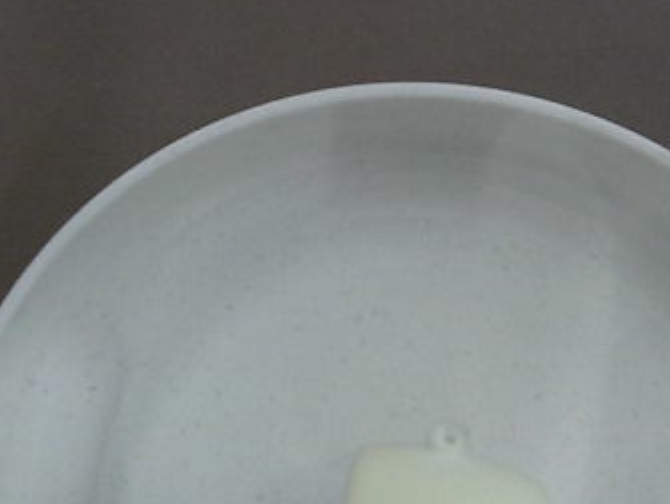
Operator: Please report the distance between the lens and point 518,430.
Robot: 20.5 centimeters.
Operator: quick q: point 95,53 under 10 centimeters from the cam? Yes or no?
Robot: no
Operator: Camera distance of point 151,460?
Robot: Point 151,460 sits about 21.4 centimeters away.
